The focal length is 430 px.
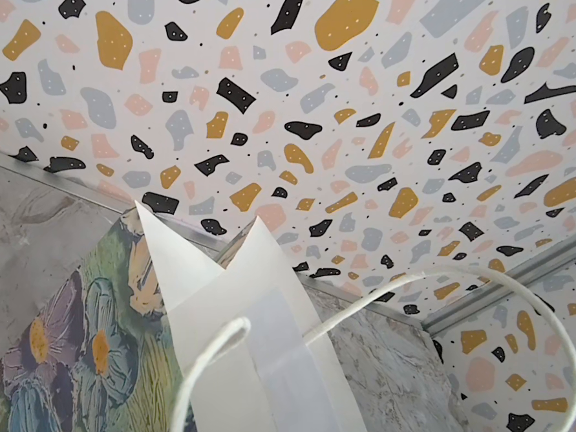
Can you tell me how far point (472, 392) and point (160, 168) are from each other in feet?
2.35

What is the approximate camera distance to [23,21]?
369 mm

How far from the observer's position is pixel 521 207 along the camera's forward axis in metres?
0.80

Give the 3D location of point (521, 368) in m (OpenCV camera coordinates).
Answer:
(0.381, 0.249, 0.893)

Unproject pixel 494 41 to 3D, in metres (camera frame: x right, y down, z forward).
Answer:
(0.215, -0.182, 0.564)

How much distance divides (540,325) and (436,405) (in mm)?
223

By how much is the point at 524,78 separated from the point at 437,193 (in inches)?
7.06

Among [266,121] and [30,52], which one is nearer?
[30,52]

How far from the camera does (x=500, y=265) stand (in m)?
0.91

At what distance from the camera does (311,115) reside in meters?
0.57

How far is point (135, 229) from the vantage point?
0.17 meters

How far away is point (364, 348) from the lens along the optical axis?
777 mm

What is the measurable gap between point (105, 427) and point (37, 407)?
6.9 centimetres

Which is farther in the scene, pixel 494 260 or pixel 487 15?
pixel 494 260

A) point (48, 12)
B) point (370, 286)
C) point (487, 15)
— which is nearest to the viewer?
point (48, 12)

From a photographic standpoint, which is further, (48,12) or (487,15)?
(487,15)

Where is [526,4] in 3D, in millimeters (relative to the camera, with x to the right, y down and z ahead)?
(235, -208, 541)

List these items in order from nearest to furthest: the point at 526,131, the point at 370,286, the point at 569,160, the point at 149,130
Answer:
the point at 149,130 → the point at 526,131 → the point at 569,160 → the point at 370,286

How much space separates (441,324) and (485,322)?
0.07 meters

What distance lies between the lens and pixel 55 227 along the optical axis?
0.45m

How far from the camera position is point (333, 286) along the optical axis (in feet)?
2.74

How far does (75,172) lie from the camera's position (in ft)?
1.67

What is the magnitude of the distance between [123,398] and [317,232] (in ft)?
1.95
